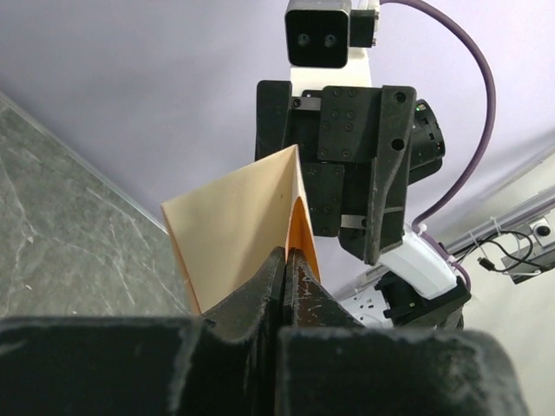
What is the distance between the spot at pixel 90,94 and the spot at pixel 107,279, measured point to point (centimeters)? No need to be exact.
34 cm
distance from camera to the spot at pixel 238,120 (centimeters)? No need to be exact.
71 cm
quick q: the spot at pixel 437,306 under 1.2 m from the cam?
Yes
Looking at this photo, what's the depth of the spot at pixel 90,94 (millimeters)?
700 mm
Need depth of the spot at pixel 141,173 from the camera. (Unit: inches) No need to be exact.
31 in
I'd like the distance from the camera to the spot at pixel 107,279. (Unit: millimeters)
617 mm
